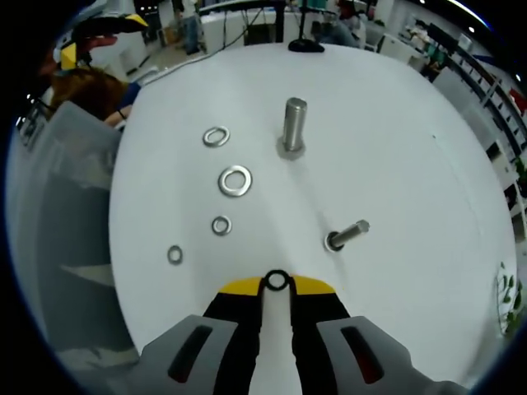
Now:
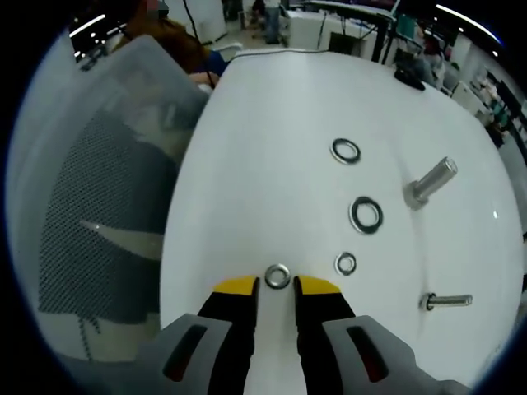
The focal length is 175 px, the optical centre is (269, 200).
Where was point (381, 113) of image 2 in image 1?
[261, 89]
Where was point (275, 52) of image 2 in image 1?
[176, 69]
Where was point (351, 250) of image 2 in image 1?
[227, 213]
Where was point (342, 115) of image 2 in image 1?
[220, 107]
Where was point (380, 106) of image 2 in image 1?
[262, 83]
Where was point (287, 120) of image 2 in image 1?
[175, 130]
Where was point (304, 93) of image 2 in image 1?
[190, 101]
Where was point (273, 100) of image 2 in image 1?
[166, 118]
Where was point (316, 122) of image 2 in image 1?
[196, 122]
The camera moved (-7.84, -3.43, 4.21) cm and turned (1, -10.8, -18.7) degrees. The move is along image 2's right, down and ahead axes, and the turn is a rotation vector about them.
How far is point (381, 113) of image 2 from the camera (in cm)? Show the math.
In image 1: (261, 89)
Lens distortion: too large to triangulate
Depth ~ 20.2 cm
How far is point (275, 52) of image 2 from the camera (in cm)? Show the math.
In image 1: (176, 69)
Lens distortion: too large to triangulate
Depth ~ 31.5 cm
